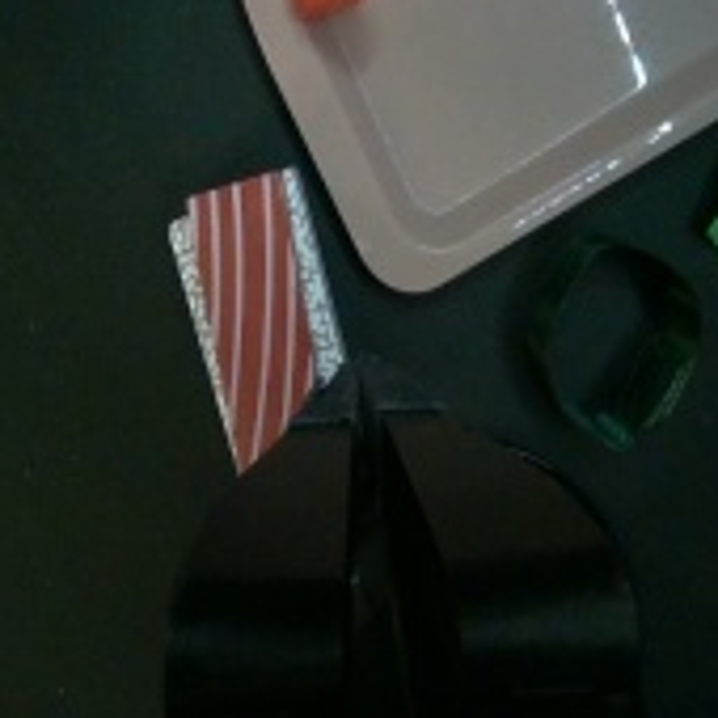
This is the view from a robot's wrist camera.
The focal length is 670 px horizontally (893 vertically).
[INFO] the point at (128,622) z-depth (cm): 20.9
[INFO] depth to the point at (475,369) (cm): 20.7
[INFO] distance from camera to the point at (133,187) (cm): 18.8
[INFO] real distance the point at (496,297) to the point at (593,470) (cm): 5.3
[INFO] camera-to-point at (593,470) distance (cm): 21.4
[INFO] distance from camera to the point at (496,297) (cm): 20.4
